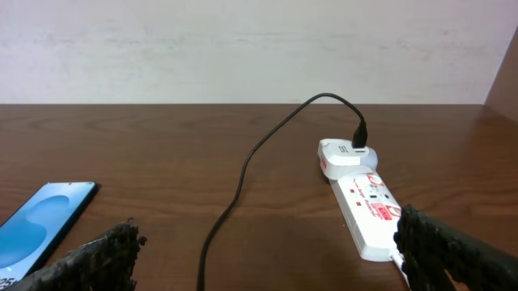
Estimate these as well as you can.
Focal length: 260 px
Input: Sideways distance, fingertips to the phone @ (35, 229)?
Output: left 24.9 cm
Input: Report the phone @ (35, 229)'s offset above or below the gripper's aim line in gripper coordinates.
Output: down 13.7 cm
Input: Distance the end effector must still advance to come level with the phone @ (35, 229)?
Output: 15.1 cm
